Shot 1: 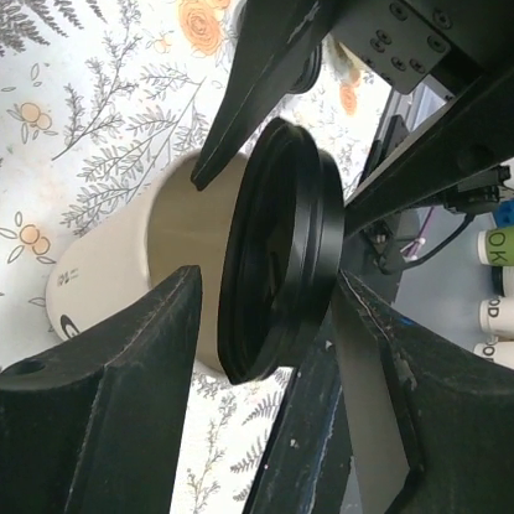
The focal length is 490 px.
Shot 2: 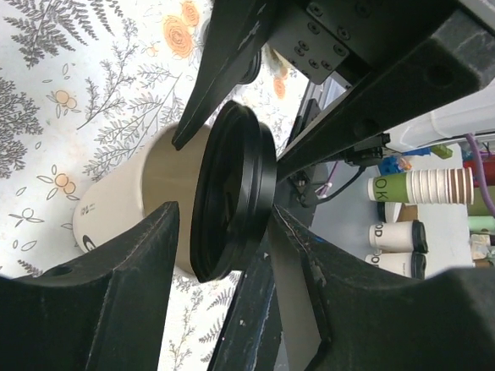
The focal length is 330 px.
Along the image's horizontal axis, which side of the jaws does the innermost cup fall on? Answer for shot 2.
left
